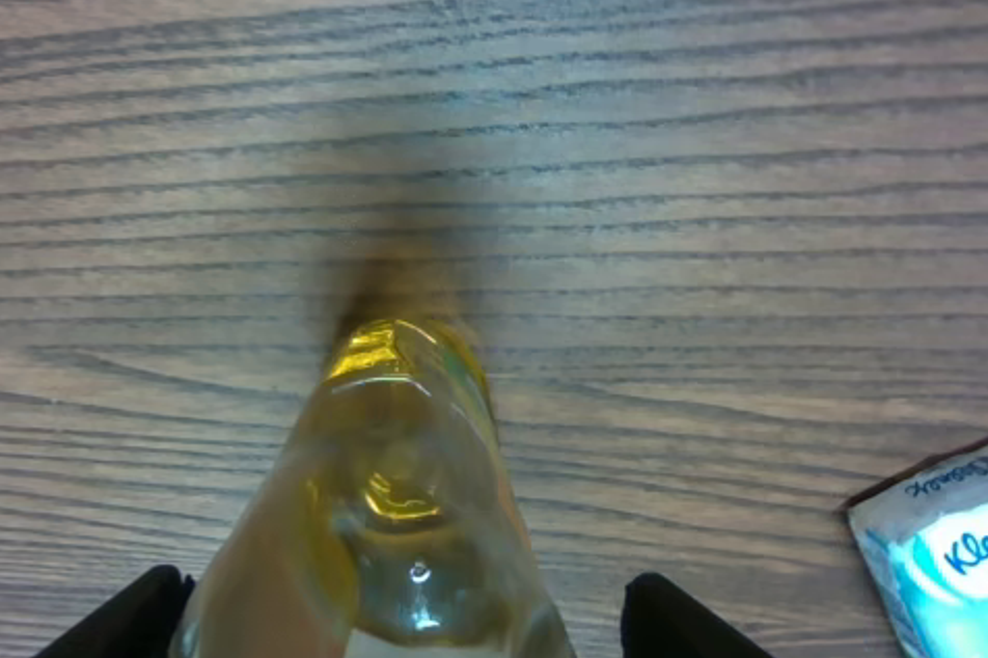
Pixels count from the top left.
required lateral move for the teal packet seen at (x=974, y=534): right
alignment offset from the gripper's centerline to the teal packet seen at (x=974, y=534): right: 5.5 inches and down: 1.6 inches
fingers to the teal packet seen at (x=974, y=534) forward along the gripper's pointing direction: 2.5 inches
